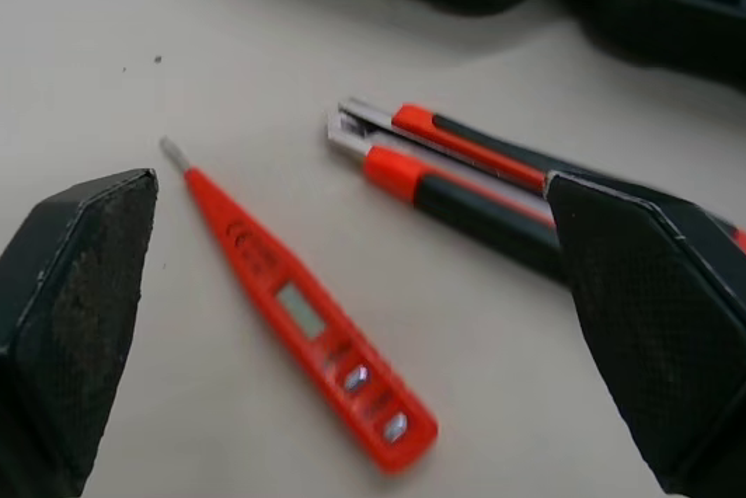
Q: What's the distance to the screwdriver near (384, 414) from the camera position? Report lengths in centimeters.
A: ~15 cm.
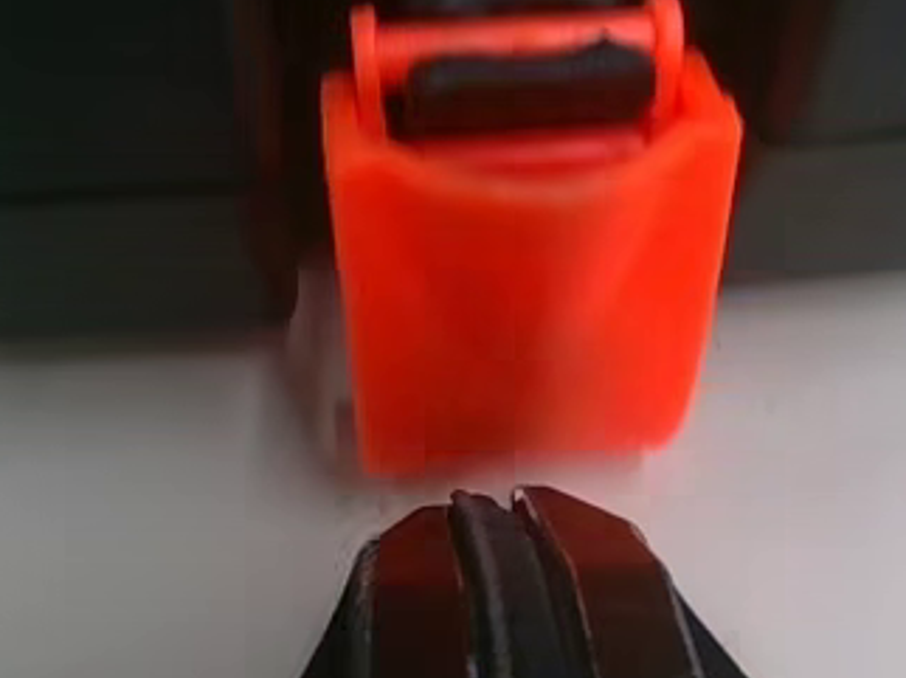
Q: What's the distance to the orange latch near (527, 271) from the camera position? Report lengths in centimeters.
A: ~8 cm.
